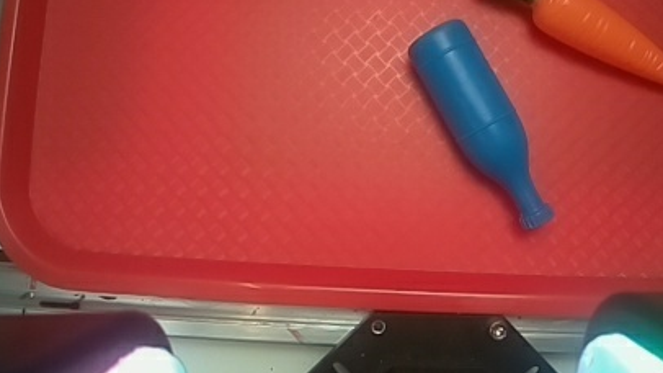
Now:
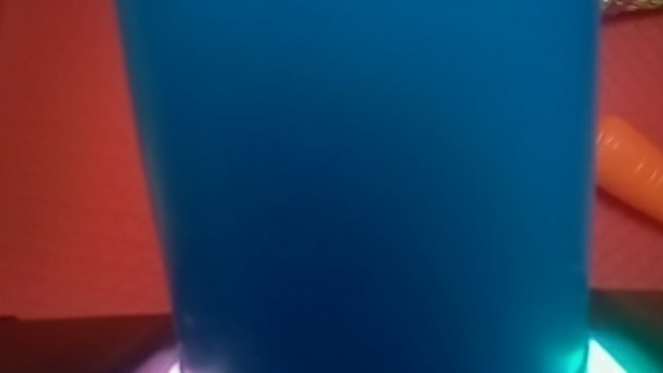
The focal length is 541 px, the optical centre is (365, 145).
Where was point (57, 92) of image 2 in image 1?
[120, 12]
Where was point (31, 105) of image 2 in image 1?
[99, 24]
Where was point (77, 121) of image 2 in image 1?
[137, 33]
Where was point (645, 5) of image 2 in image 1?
out of view
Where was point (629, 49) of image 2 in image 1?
out of view
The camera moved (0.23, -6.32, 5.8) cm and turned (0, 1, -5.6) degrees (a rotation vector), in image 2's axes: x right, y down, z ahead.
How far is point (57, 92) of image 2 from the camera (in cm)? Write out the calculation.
Same point in image 1: (120, 12)
Lens distortion: too large to triangulate
Depth ≈ 23.0 cm
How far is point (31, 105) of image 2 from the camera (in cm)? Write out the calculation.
Same point in image 1: (99, 24)
Lens distortion: too large to triangulate
Depth ≈ 22.9 cm
